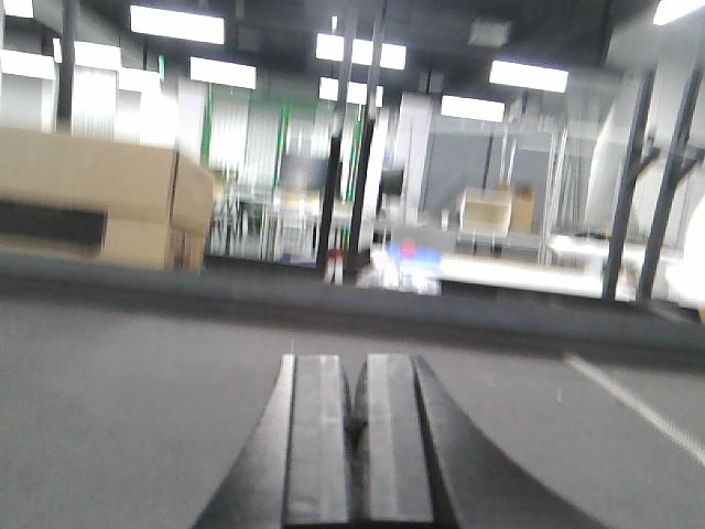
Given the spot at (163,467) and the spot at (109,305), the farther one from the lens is the spot at (109,305).
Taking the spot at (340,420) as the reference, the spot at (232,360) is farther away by 65.9 centimeters.
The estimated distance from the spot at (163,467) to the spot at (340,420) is 44.2 centimeters.
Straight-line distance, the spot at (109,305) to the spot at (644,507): 82.6 centimeters.
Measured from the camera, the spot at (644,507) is 48.6 centimeters away.
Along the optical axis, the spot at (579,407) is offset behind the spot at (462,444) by 63.0 centimeters.
